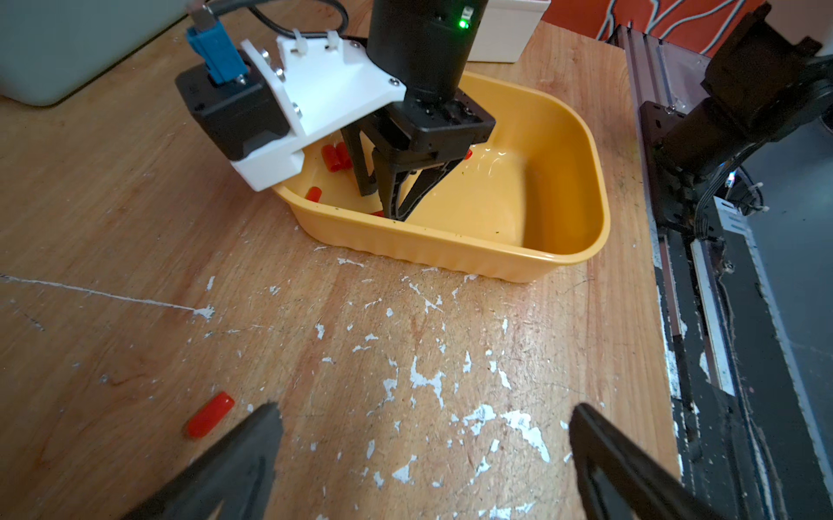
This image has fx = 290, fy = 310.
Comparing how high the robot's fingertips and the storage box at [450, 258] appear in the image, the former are lower.
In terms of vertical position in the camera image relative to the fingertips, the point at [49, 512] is further down.
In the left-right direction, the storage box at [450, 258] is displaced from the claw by 22 mm right.
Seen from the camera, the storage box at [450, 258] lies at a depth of 214 mm.
